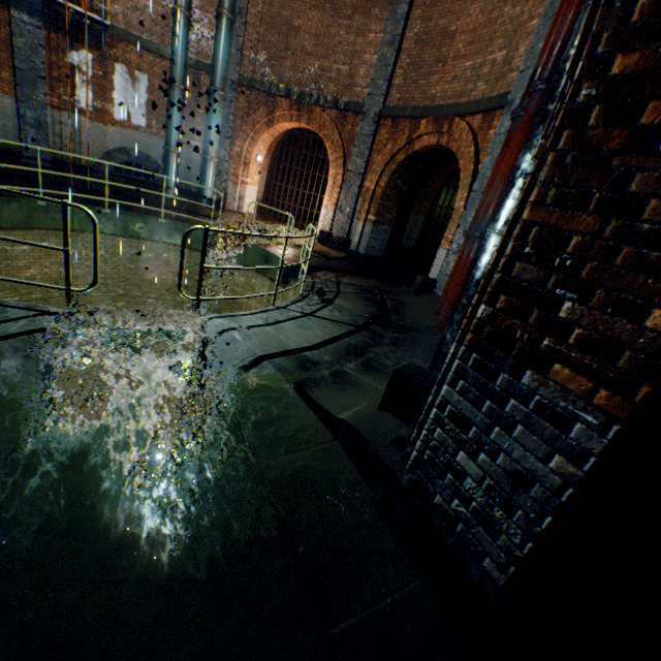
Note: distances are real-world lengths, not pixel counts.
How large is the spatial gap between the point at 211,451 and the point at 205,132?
13.3 meters

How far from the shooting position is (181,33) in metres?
10.6

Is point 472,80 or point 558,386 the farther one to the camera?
point 472,80

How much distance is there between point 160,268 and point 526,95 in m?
10.7

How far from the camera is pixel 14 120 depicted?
977 centimetres

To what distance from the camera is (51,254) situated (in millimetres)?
9195

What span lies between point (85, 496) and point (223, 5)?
14307mm

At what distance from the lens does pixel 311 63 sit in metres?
11.4

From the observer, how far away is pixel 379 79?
10375mm

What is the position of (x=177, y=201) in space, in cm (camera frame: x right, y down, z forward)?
(-582, -488, 1255)

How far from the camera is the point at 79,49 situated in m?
10.1

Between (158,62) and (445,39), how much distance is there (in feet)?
30.4

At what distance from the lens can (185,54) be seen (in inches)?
431

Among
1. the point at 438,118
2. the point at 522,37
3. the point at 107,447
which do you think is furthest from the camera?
the point at 438,118

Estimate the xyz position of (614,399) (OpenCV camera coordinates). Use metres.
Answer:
(1.18, 0.29, 1.37)

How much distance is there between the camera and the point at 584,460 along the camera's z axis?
146 cm

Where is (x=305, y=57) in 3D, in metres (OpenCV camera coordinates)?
(-0.87, -9.41, 11.38)

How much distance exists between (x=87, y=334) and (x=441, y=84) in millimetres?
10517

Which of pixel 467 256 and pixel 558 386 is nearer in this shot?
pixel 558 386

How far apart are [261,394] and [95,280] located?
2.43 m

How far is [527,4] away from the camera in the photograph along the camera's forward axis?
7078mm

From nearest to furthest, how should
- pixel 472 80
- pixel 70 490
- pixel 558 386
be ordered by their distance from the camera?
pixel 558 386
pixel 70 490
pixel 472 80
